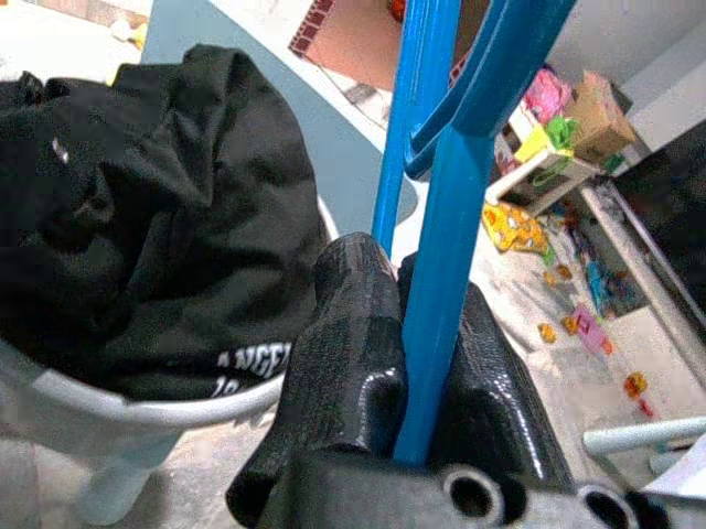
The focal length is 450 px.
Q1. Estimate the camera's range to point (478, 152). Give it in cm. Leave out the unit.
A1. 6.1

Q2. Find how much deeper point (303, 83) is than the bar at (441, 266) in this image. Give it in cm. Leave out the unit.
A2. 41.2

Q3. Estimate how far from the lens point (468, 154) is. Give it in cm. Leave out the unit.
A3. 6.1

Q4. What's the distance to point (108, 136) from the camera position (cm)? Leave out the unit.
A4. 24.6

Q5. I want to know how far point (276, 314) is from the camera. Give it in cm. Leave out the unit.
A5. 32.1

Q6. Is point (446, 435) farther from the camera than point (247, 277), or is it the other way around?
A6. point (247, 277)

Q7. How far would I have to move to get from point (446, 435) to the bar at (441, 266) in a straight line (cm)? Leave out the unit.
A7. 2.4

Q8. I want to know how far point (276, 314) is from point (247, 277). Give it in cm. Leave out the unit.
A8. 3.7

